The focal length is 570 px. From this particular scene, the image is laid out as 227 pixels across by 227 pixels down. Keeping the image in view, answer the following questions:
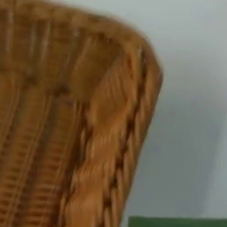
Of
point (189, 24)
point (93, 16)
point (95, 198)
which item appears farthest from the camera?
point (189, 24)

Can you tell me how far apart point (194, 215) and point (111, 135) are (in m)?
0.08

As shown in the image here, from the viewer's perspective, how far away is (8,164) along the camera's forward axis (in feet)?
1.16

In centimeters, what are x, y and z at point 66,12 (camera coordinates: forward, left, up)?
(33.5, 2.7, 5.9)

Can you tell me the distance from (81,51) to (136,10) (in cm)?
8.8

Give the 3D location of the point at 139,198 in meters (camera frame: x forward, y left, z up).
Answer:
(0.363, -0.016, -0.053)

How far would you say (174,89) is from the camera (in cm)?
39.5

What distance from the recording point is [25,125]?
36.3cm

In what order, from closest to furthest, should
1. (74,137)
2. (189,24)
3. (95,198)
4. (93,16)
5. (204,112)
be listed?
(95,198)
(93,16)
(74,137)
(204,112)
(189,24)

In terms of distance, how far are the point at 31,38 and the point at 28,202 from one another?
100 millimetres

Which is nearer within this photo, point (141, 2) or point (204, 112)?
point (204, 112)

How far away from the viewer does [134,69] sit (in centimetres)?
32.4

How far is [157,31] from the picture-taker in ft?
1.35

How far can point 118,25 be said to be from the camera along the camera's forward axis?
333mm

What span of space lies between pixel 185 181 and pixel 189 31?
0.356ft

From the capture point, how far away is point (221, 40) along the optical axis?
0.41 m

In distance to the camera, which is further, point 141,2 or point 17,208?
point 141,2

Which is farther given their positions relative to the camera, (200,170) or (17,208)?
(200,170)

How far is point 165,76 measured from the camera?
1.306 feet

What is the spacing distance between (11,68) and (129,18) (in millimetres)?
96

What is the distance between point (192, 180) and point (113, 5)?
0.14m

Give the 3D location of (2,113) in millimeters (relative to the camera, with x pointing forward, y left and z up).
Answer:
(365, 71, 0)

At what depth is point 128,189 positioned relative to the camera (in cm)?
29.9
